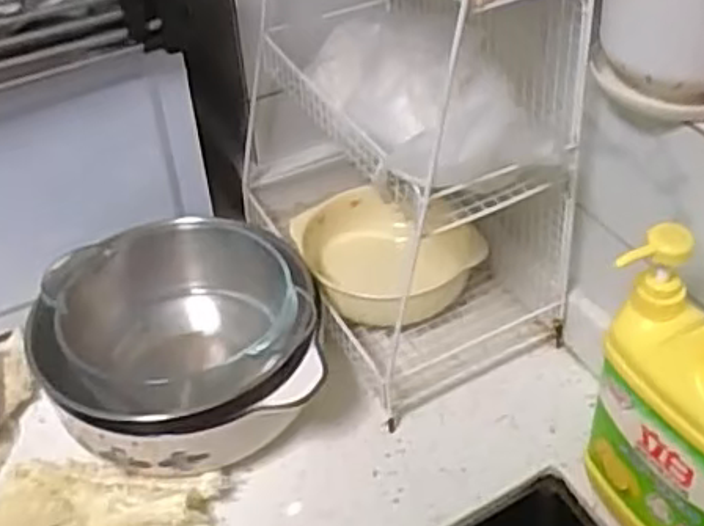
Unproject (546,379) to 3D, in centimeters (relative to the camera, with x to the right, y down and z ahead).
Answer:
(17.1, 10.1, 77.2)

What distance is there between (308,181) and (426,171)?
1.154 feet

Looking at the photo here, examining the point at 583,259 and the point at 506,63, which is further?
the point at 583,259

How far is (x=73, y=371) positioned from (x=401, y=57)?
1.112 ft

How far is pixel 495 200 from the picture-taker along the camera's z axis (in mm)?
660

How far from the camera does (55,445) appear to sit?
788 millimetres

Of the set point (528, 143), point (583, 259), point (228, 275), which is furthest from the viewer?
point (228, 275)

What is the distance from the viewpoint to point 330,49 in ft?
2.422

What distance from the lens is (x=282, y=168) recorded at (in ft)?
3.058

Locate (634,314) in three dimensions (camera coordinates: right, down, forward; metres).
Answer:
(0.183, 0.033, 0.562)

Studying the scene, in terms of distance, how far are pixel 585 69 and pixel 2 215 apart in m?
0.511

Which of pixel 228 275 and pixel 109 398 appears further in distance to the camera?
pixel 228 275

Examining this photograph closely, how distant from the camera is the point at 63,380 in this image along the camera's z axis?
2.203 ft

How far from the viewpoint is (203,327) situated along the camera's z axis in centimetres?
82.5

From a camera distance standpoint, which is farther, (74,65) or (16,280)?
(16,280)

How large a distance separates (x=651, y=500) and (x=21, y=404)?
0.507 metres

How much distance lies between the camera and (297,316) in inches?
27.56

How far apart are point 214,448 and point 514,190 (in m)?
0.295

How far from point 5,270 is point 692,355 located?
23.53 inches

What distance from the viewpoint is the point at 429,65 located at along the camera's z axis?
640 mm

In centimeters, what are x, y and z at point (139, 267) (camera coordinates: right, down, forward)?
(-18.7, 0.2, 79.7)

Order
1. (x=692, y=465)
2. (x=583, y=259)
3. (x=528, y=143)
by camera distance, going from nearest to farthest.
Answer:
(x=692, y=465), (x=528, y=143), (x=583, y=259)

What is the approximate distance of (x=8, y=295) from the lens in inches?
32.77
